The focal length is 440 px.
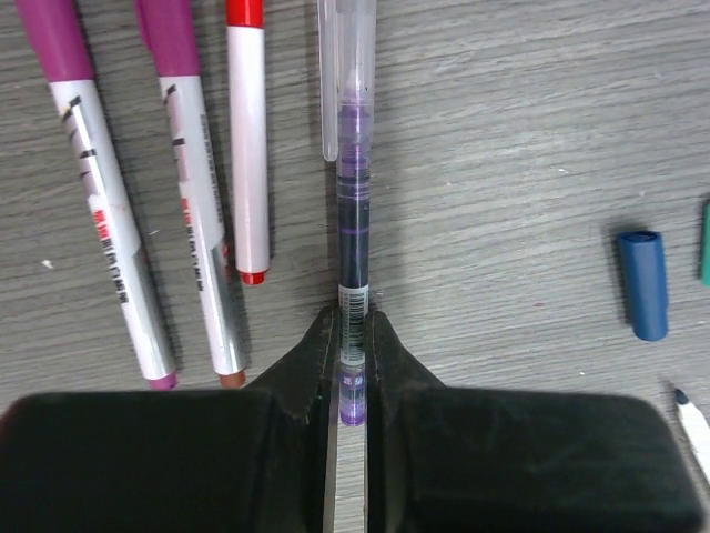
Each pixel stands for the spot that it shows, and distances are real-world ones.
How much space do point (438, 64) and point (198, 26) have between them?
0.213 ft

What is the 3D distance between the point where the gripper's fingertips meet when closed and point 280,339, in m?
0.03

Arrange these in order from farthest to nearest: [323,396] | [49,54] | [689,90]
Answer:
[689,90] → [49,54] → [323,396]

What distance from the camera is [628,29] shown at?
0.389 feet

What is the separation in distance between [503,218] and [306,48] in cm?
7.8

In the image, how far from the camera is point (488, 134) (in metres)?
0.13

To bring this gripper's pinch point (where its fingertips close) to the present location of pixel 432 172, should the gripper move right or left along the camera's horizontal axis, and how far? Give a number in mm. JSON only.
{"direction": "right", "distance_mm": 26}

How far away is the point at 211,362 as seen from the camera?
0.16 meters

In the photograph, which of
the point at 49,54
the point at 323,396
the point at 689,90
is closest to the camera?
the point at 323,396

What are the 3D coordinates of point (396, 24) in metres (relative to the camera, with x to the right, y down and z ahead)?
(0.011, -0.065, 0.115)

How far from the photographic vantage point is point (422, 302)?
0.15 meters

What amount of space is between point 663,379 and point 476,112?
0.437ft

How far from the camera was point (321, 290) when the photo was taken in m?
0.15

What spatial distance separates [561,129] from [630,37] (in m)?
0.03

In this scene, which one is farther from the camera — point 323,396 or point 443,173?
point 443,173

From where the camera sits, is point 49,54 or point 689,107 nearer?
point 49,54

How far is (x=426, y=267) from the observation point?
14.5 cm

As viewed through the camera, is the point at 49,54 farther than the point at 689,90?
No

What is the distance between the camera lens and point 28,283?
139mm

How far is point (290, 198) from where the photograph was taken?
13.3 cm

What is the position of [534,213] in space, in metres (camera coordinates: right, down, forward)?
(0.057, -0.017, 0.139)

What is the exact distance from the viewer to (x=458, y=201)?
0.14m

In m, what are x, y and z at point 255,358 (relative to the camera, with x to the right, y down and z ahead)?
(-0.036, 0.032, 0.156)

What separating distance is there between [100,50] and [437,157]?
96 millimetres

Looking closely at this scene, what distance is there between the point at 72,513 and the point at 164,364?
125mm

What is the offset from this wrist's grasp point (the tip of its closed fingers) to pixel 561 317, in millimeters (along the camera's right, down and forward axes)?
(77, 1, 7)

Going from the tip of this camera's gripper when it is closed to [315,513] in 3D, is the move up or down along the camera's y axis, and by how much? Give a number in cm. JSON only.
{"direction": "down", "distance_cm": 2.3}
